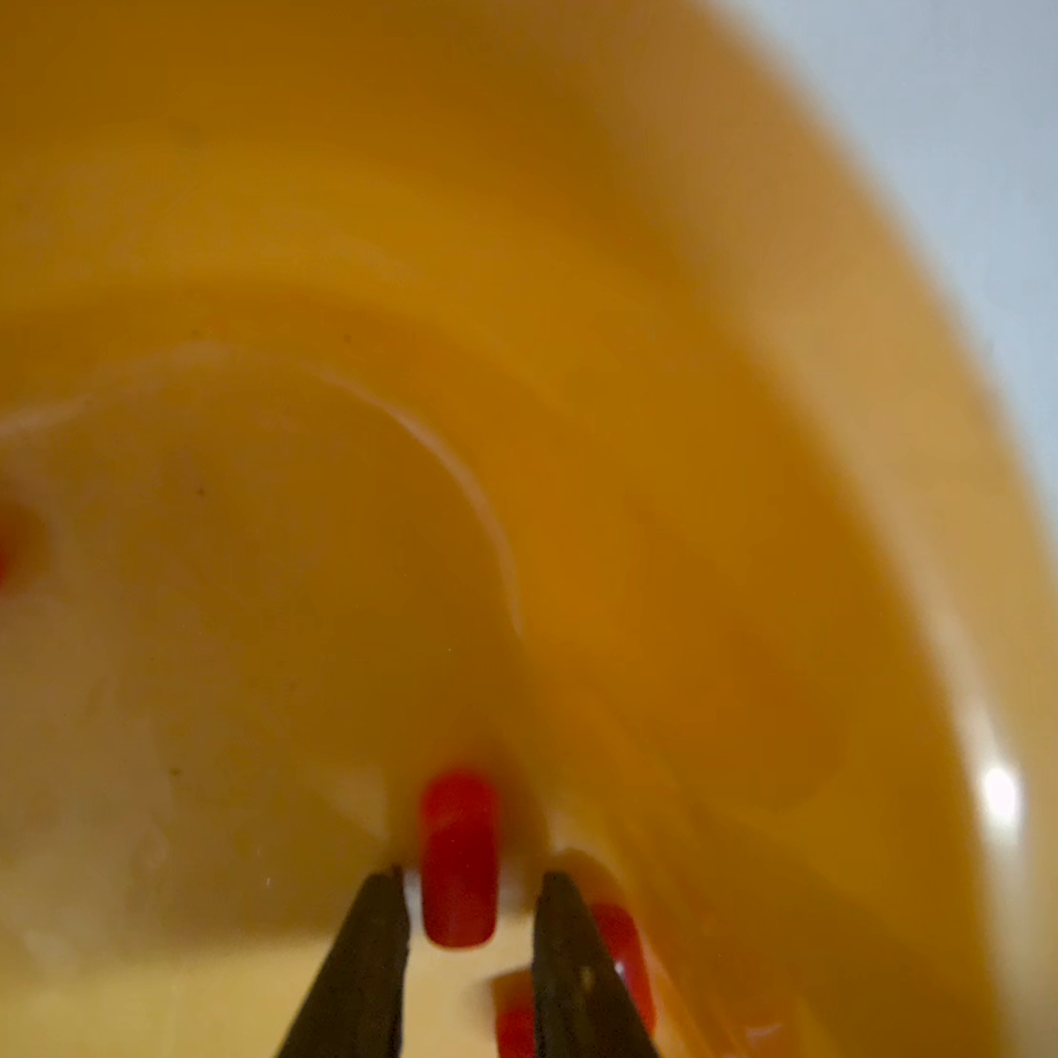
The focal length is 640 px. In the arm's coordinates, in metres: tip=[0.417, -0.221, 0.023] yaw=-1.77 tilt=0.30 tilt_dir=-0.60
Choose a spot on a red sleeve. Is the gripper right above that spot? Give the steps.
Red sleeve: pixel (458, 834)
Spot straight below the gripper: (472, 904)
Error right in the picture ≈ -0.002 m
Error up in the picture ≈ 0.013 m
Picture right, in the arm's axes = (cos(yaw), sin(yaw)) = (cos(-1.77), sin(-1.77)) = (-0.198, -0.980)
Picture up, in the arm's axes = (-sin(yaw), cos(yaw)) = (0.980, -0.198)
Move = error right · picture right + error up · picture up = -0.002 · (-0.198, -0.980) + 0.013 · (0.980, -0.198) = (0.013, -0.001) m
Goal = tip + move = (0.417, -0.221) + (0.013, -0.001) = (0.430, -0.222) m
Distance to move = √(0.013² + (-0.001)²) = 0.013 m
Lined up (within 0.02 m)? 0.013 < 0.02, so yes
